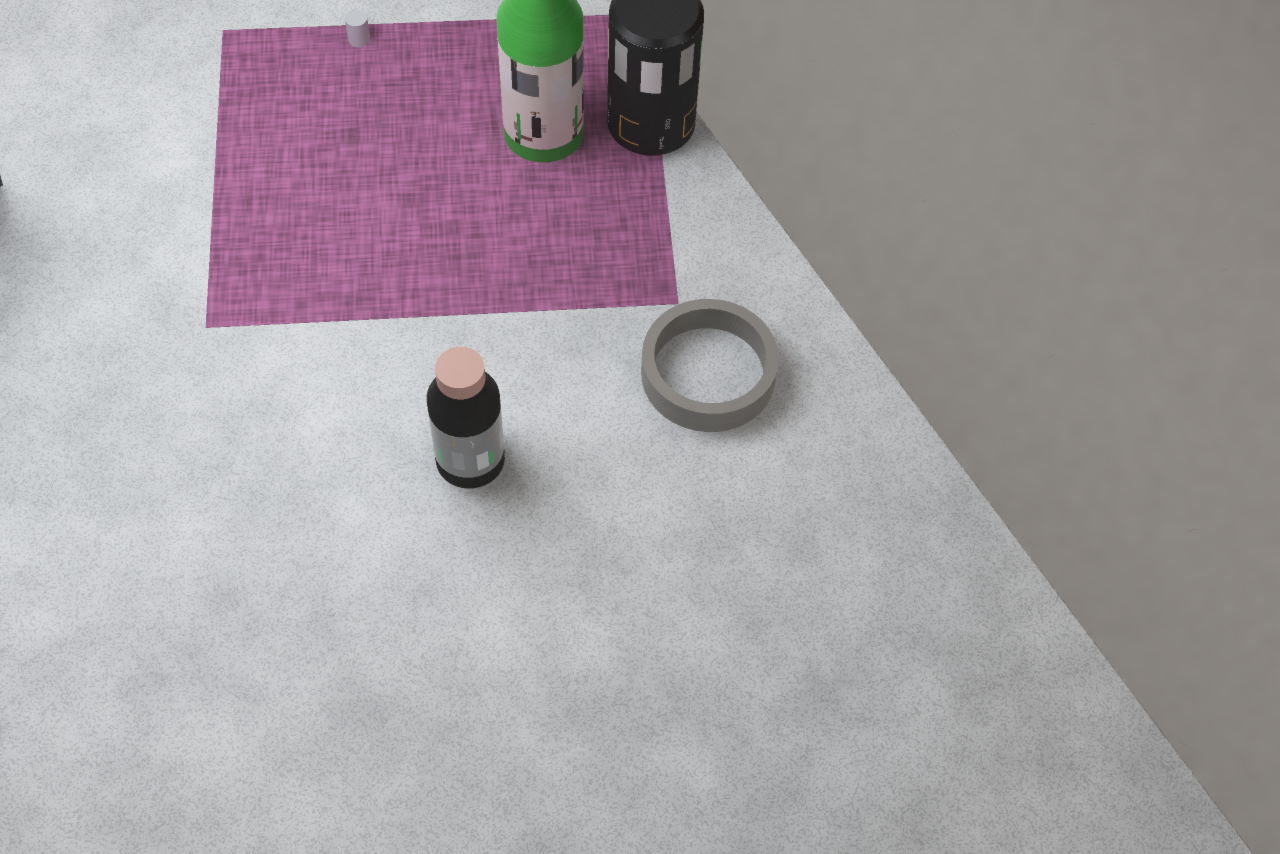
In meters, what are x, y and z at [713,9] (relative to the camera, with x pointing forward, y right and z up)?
(2.219, 0.094, 0.536)

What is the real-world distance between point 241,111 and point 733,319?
411 mm

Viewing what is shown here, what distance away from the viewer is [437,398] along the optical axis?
41.91 inches

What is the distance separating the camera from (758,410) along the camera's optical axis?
1.165m

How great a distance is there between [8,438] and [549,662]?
0.394 m

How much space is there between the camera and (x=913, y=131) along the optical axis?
212.3cm

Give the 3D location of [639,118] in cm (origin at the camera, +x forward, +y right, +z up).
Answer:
(124.4, 0.0, 22.2)

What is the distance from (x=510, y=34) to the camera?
1175 millimetres

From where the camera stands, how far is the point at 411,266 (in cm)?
122.5

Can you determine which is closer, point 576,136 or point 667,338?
point 667,338

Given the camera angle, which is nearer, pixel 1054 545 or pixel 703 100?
pixel 1054 545

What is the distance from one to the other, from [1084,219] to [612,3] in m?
1.025

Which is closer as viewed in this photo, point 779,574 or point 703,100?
point 779,574

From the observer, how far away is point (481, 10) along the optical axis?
1.353 m

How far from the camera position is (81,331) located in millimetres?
1190

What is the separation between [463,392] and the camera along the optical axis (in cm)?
104.8

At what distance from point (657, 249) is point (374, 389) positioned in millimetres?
228
